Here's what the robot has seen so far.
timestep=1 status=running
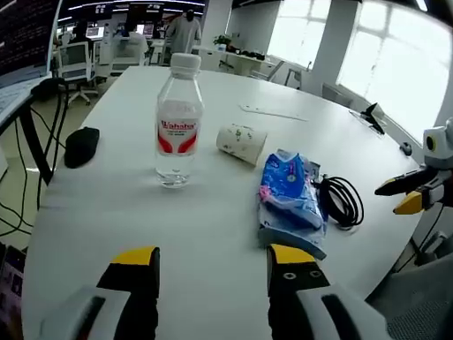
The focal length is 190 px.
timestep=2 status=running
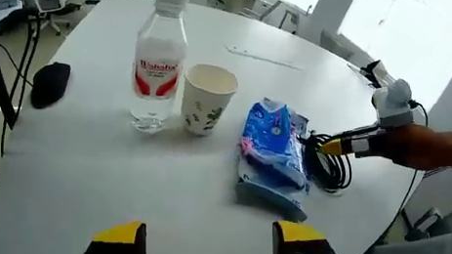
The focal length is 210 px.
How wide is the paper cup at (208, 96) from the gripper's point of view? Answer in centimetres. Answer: 5.7 centimetres
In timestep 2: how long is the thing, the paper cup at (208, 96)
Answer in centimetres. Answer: 9.6 centimetres
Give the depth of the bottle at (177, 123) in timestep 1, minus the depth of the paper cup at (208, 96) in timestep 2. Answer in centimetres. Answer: -3.8 centimetres
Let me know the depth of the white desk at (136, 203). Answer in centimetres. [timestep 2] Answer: 19.9 centimetres
